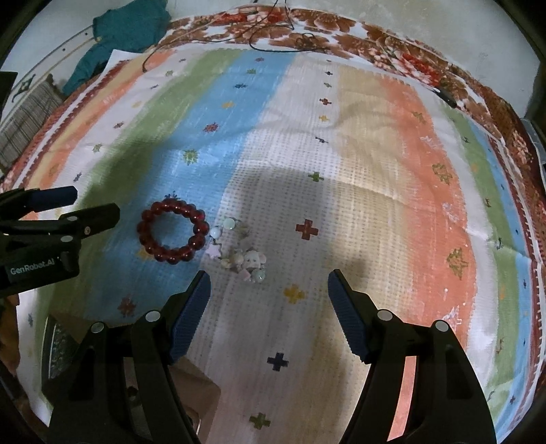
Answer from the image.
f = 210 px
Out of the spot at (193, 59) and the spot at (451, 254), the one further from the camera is the spot at (193, 59).
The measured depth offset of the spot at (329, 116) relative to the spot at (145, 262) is 9.1 cm.
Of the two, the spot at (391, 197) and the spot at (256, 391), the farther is the spot at (391, 197).
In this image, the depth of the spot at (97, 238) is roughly 17.4 cm.
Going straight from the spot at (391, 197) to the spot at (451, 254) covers 10.6 cm.
